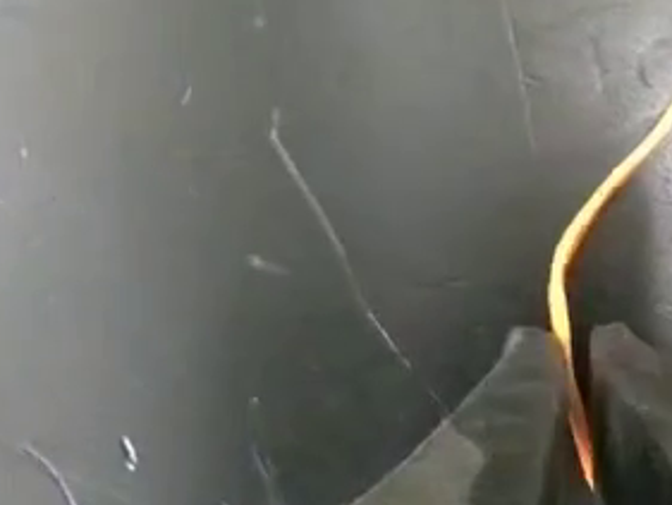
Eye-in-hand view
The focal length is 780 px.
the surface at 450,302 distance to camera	0.104 m
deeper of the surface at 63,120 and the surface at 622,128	The surface at 63,120
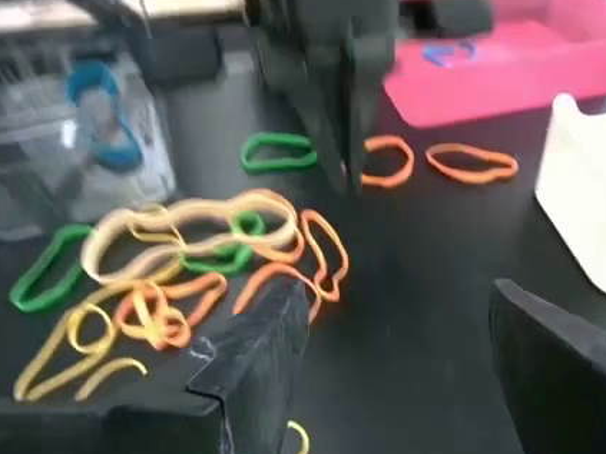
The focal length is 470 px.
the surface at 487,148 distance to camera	0.405 m
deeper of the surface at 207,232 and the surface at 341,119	The surface at 207,232
